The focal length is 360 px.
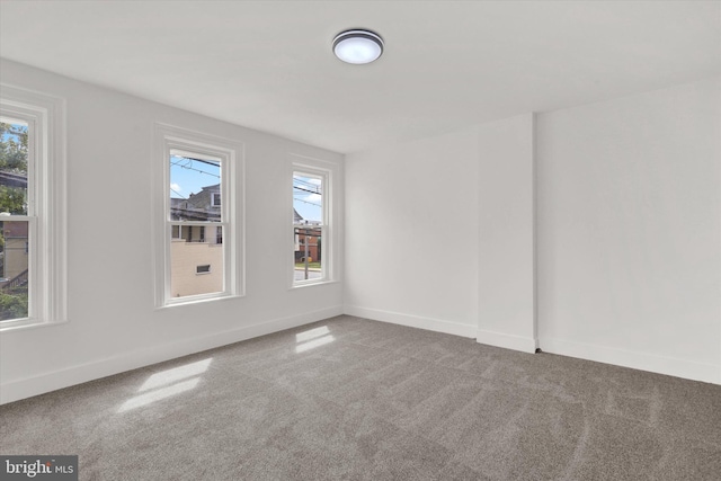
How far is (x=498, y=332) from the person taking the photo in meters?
4.02

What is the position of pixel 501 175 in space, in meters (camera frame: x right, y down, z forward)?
(1.58, -0.73, 4.00)

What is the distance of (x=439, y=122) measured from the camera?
4.07m

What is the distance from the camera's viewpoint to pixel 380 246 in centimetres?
524

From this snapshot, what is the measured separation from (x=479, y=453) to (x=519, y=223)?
2.54 m

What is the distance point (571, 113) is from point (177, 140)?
159 inches

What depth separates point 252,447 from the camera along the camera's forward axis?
82.1 inches

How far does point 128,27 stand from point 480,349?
406 cm

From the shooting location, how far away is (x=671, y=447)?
208 centimetres

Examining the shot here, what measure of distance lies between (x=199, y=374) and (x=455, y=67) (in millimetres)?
3337

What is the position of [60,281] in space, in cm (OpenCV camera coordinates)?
(-243, 33, 290)

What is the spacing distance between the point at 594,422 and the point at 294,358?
2503mm

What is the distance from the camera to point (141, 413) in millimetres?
2465

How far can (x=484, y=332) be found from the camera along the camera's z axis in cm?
411

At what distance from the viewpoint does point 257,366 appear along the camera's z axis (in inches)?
132

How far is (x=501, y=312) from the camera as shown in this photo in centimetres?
400

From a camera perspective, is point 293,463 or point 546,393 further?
point 546,393

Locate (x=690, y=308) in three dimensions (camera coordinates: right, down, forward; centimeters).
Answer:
(283, 58, 308)

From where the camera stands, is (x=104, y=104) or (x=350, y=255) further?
(x=350, y=255)

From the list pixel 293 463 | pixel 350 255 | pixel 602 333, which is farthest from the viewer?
pixel 350 255

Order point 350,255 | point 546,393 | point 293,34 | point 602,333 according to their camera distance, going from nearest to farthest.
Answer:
point 293,34
point 546,393
point 602,333
point 350,255

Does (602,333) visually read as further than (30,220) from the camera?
Yes

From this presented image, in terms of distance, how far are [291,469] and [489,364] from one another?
2.21m
